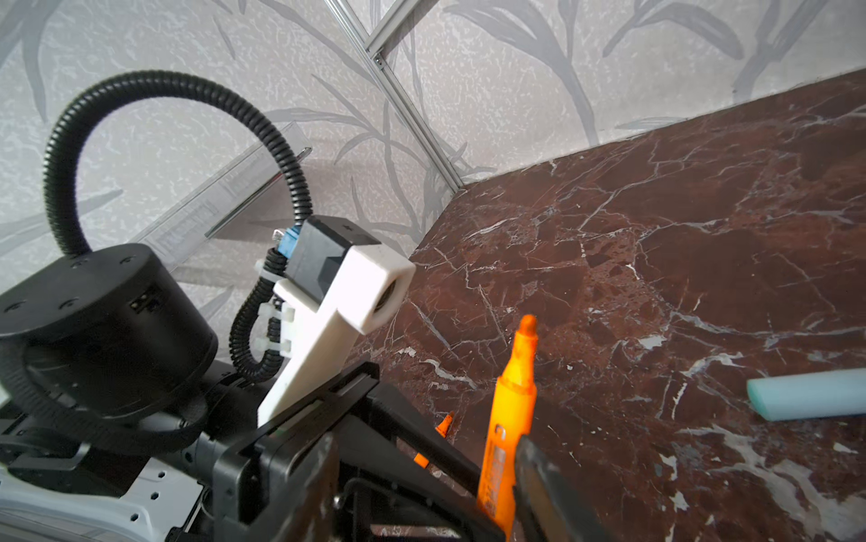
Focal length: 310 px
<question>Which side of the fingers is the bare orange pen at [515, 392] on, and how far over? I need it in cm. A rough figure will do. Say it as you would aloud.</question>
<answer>right four centimetres</answer>
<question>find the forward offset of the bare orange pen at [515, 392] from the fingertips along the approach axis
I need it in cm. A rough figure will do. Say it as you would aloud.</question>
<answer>two centimetres</answer>
